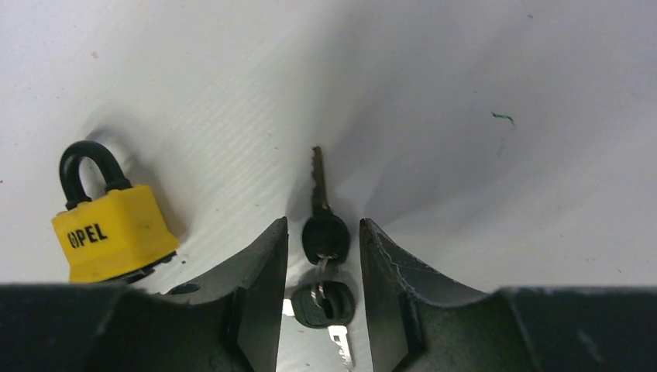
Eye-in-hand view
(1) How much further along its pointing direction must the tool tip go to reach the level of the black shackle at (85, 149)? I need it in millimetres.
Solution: 25 mm
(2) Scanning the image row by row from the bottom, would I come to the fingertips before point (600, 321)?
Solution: No
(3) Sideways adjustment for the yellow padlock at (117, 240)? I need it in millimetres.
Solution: 86 mm to the left
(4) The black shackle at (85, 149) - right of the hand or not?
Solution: No
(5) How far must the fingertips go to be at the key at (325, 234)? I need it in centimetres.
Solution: 0.6 cm
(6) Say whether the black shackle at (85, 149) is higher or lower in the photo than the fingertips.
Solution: Higher
